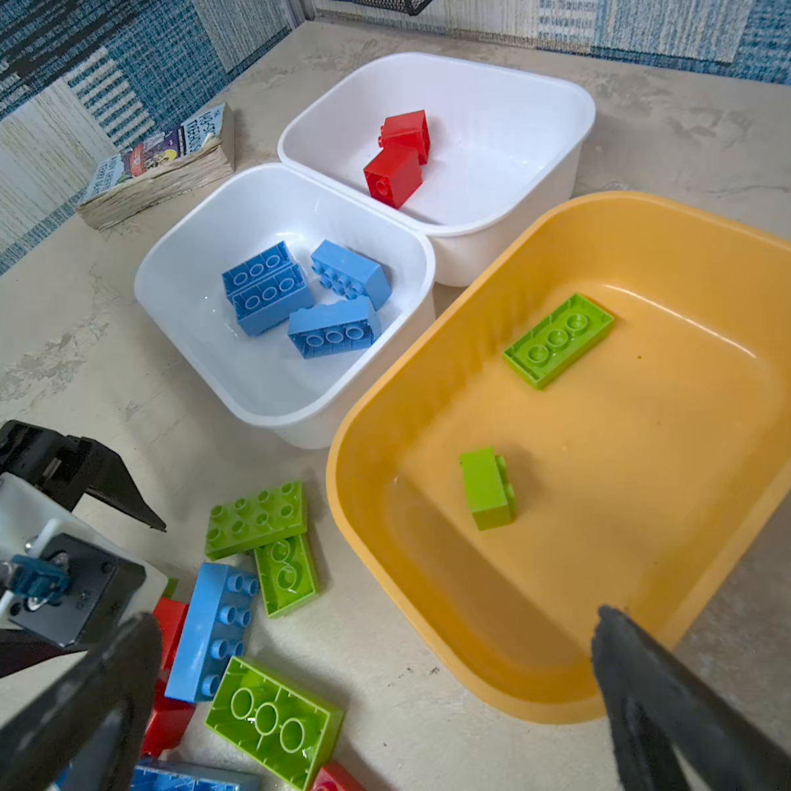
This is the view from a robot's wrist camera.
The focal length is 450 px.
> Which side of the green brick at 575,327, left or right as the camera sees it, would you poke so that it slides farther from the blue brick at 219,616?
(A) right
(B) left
B
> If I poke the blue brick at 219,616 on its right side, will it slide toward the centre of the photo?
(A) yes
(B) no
B
